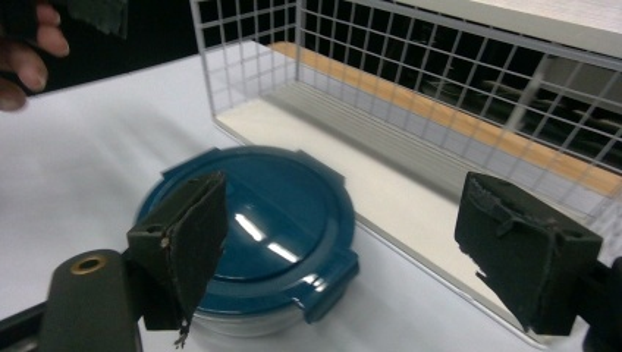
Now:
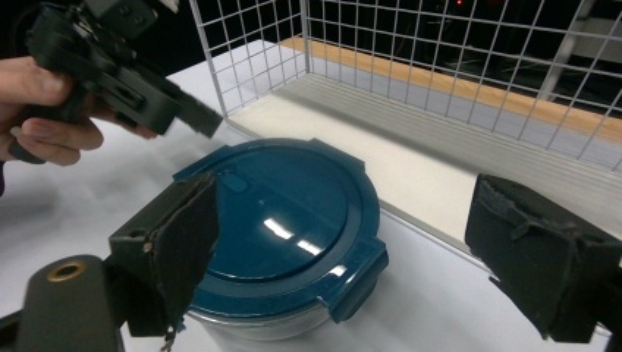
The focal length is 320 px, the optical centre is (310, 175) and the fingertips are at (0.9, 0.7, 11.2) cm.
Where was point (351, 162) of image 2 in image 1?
[333, 176]
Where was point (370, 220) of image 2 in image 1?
[345, 232]
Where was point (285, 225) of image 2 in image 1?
[268, 230]
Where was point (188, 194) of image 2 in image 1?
[200, 192]
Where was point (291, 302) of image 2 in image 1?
[269, 303]
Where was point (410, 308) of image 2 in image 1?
[374, 314]
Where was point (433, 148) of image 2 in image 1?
[408, 168]
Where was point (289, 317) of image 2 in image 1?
[266, 316]
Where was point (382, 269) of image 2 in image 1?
[352, 277]
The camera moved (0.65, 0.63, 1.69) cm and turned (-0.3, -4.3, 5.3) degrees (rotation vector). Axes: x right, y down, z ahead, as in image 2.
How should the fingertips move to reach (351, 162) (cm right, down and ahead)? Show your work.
Match in image 1: (333, 176)
Lens distortion: small
Without the rotation = (333, 176) rotated by (0.3, 4.3, -5.3) degrees = (357, 171)
Parallax in y = 171 − 162 = 9 px, too small to triangulate
Estimated depth ≈ 23.1 cm
Right of the camera = (x − centre x) × depth ÷ focal length = (351 − 310) × 23.1 ÷ 320 = 3.0 cm
Down from the camera = (y − centre y) × depth ÷ focal length = (162 − 175) × 23.1 ÷ 320 = -0.9 cm
Offset = (right, down, depth) − fingertips = (3.0, -0.9, 23.1) − (0.9, 0.7, 11.2) = (2.1, -1.6, 11.9) cm
Between the fingers? no
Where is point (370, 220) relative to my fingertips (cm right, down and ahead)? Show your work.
Match in image 1: (345, 232)
Lens distortion: small
Without the rotation = (345, 232) rotated by (0.3, 4.3, -5.3) degrees = (375, 226)
Parallax in y = 226 − 220 = 6 px, too small to triangulate
Estimated depth ≈ 19.0 cm
Right of the camera = (x − centre x) × depth ÷ focal length = (370 − 310) × 19.0 ÷ 320 = 3.6 cm
Down from the camera = (y − centre y) × depth ÷ focal length = (220 − 175) × 19.0 ÷ 320 = 2.7 cm
Offset = (right, down, depth) − fingertips = (3.6, 2.7, 19.0) − (0.9, 0.7, 11.2) = (2.7, 2.0, 7.8) cm
Between the fingers? no
